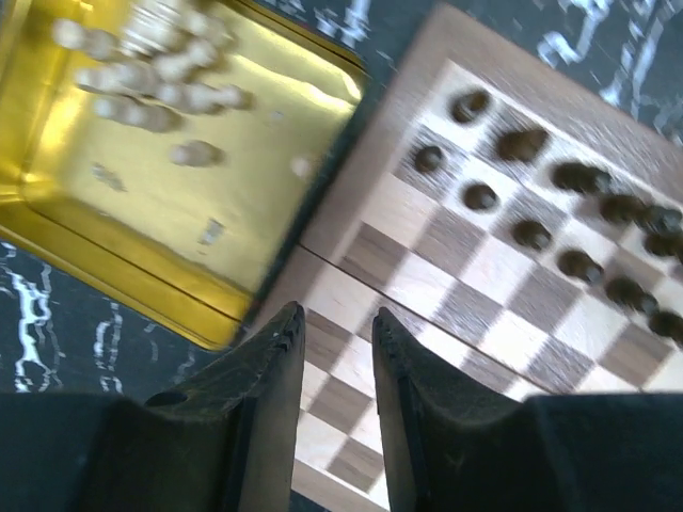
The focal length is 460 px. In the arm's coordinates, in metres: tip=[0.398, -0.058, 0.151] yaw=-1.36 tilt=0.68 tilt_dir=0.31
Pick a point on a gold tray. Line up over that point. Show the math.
Gold tray: pixel (61, 213)
Where the gripper would land: (356, 253)
Gap right in the image ≈ -0.186 m
Gap up in the image ≈ 0.018 m
Image right, in the arm's axes = (cos(yaw), sin(yaw)) = (cos(-1.36), sin(-1.36)) = (0.209, -0.978)
Image up, in the arm's axes = (-sin(yaw), cos(yaw)) = (0.978, 0.209)
Move = gap right × image right + gap up × image up = -0.186 × (0.209, -0.978) + 0.018 × (0.978, 0.209) = (-0.021, 0.186) m
Goal = tip + move = (0.398, -0.058) + (-0.021, 0.186) = (0.377, 0.128) m
Distance to move = √((-0.021)² + 0.186²) = 0.187 m
Lined up to begin with (within 0.02 m)? 0.187 ≥ 0.02, so no
